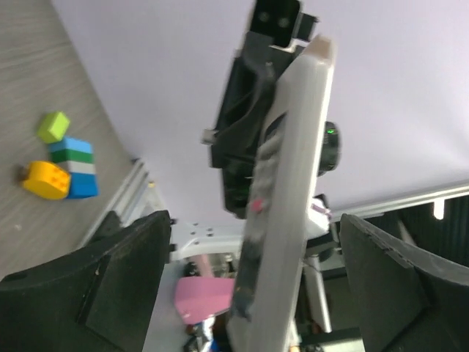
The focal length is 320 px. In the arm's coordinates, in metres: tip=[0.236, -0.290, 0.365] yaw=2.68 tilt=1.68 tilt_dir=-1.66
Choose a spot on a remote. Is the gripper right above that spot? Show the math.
Remote: pixel (282, 198)
Going straight down, the gripper lands at: (252, 215)
Offset right in the image: about -0.017 m, ignoring height (the point only appears right of the landing spot because of the viewpoint)
Offset up in the image: about -0.018 m, ignoring height (the point only appears above the landing spot because of the viewpoint)
Image right, in the arm's axes = (cos(yaw), sin(yaw)) = (cos(2.68), sin(2.68)) = (-0.895, 0.445)
Image up, in the arm's axes = (-sin(yaw), cos(yaw)) = (-0.445, -0.895)
Move = offset right * image right + offset up * image up = -0.017 * (-0.895, 0.445) + (-0.018) * (-0.445, -0.895) = (0.023, 0.009) m
Target = tip + move = (0.236, -0.290) + (0.023, 0.009) = (0.259, -0.281) m
Length of the move = sqrt(0.023^2 + 0.009^2) = 0.025 m
Lined up (within 0.02 m)? 0.025 >= 0.02, so no
